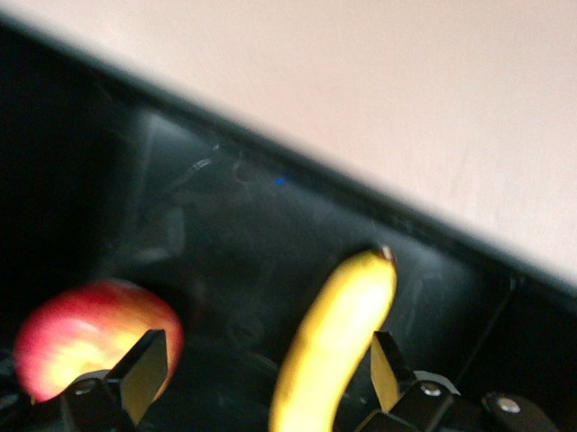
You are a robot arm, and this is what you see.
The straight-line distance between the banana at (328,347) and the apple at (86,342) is 12.7 centimeters.
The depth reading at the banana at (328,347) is 20.1 centimeters.
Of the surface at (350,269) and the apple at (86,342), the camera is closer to the apple at (86,342).
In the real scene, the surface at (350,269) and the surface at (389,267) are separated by 2.3 centimeters, point to point.
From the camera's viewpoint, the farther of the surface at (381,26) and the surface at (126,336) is the surface at (381,26).
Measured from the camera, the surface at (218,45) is 21.2 centimeters away.
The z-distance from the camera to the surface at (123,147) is 21.9 centimeters.
